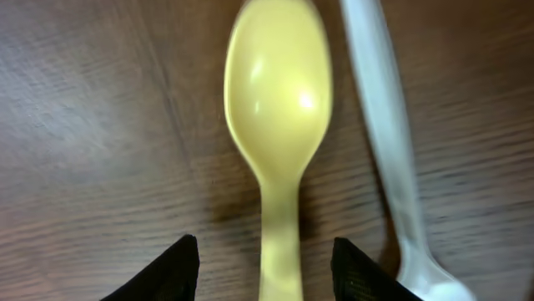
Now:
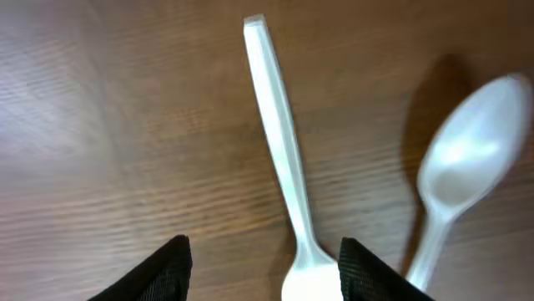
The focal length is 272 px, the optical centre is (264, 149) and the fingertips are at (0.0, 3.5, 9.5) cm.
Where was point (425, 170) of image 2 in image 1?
out of view
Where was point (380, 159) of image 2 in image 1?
[513, 144]
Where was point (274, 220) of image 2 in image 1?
[370, 225]
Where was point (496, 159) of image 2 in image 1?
out of view
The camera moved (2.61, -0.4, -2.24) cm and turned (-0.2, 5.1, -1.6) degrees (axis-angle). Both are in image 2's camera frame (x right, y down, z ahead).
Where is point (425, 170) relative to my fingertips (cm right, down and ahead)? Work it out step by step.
Match in image 1: out of view, so can't triangulate
Depth by eye ~ 12.4 cm
Right of the camera = (x - centre x) * depth / focal length = (425 - 264) * 12.4 / 272 = 7.3 cm
Down from the camera = (y - centre y) * depth / focal length = (170 - 149) * 12.4 / 272 = 1.0 cm
Offset = (right, down, depth) - fingertips = (7.3, 1.0, 12.4) - (0.0, 3.5, 9.5) = (7.3, -2.5, 2.9) cm
Between the fingers? no
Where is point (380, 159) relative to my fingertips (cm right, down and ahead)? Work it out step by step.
Match in image 1: (513, 144)
Lens distortion: small
With the camera's turn undone = (513, 144) rotated by (0.2, -5.1, 1.6) degrees = (472, 150)
Shift in x = 472 - 380 = 92 px
Pixels from centre = 472 - 264 = 208 px
Depth = (focal length * move right - pixels from centre * move ahead) / shift = (272 * 2.61 - 208 * (-2.24)) / 92 = (709.92 - (-465.92)) / 92 = 1175.84 / 92 = 12.8 cm
Right of the camera = (x - centre x) * depth / focal length = (380 - 264) * 12.8 / 272 = 5.5 cm
Down from the camera = (y - centre y) * depth / focal length = (159 - 149) * 12.8 / 272 = 0.5 cm
Offset = (right, down, depth) - fingertips = (5.5, 0.5, 12.8) - (0.0, 3.5, 9.5) = (5.5, -3.0, 3.3) cm
Between the fingers? no
